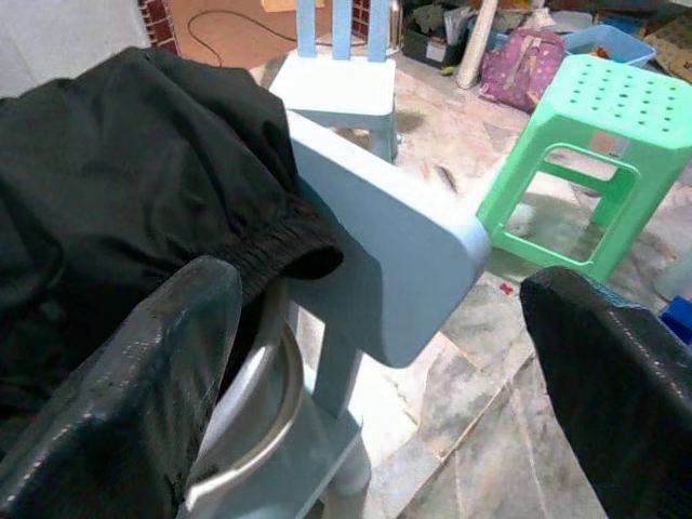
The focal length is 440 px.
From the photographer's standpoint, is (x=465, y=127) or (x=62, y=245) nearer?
(x=62, y=245)

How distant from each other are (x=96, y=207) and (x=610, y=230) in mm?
884

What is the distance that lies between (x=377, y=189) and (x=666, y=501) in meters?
0.245

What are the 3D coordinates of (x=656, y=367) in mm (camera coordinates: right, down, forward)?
(44, 16, 62)

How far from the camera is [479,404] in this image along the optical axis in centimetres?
85.6

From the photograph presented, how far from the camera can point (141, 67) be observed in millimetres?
330

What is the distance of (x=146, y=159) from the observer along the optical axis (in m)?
0.287

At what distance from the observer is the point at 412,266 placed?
31.1 cm

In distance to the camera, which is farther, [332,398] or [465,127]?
[465,127]

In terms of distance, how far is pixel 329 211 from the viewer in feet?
1.086

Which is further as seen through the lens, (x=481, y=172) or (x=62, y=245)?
(x=481, y=172)

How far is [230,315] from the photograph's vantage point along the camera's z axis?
96 millimetres

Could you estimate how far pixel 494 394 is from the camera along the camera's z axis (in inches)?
34.17

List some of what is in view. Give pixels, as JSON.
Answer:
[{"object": "metal basin", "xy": [254, 411]}]

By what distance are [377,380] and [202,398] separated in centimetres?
82.8

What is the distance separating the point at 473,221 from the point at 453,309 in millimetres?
67

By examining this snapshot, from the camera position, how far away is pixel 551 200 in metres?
1.208

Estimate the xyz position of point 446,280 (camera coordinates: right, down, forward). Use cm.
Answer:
(6.7, 1.6, 29.8)
